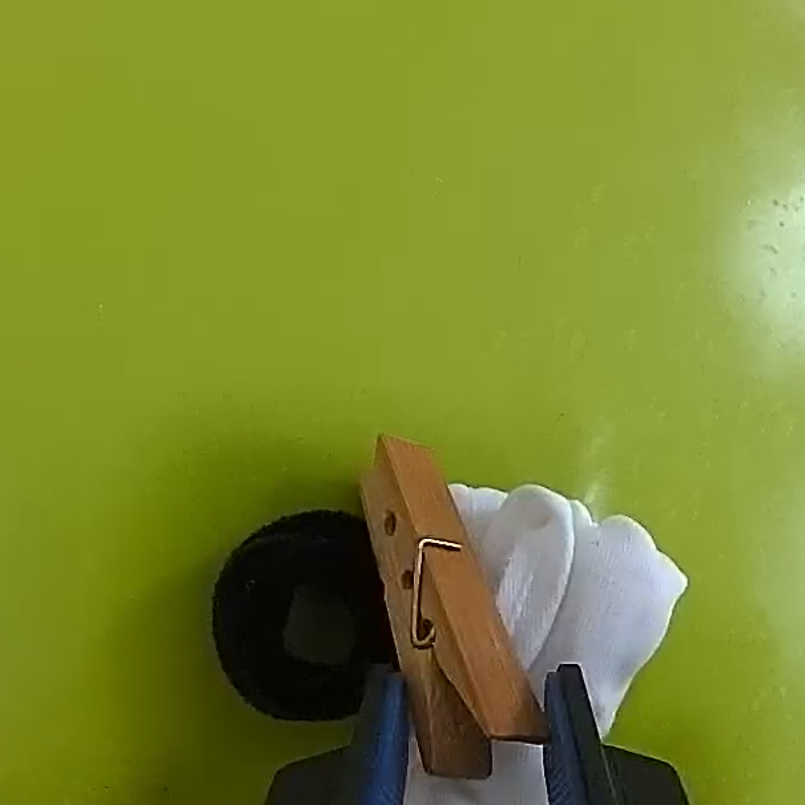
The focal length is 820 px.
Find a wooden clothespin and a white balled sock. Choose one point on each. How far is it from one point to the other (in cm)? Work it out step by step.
Wooden clothespin: at (447, 607), depth: about 11.9 cm
White balled sock: at (574, 594), depth: about 13.1 cm
Gap across the image: about 2.0 cm
Depth gap = 13.1 - 11.9 = 1.2 cm
Distance = sqrt(gap across the image^2 + depth gap^2) = sqrt(2.0^2 + 1.2^2) = 2.3 cm
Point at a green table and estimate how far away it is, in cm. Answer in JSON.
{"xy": [201, 128], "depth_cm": 14.4}
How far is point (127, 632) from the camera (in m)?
0.132
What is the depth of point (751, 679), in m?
0.189
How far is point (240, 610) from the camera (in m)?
0.127
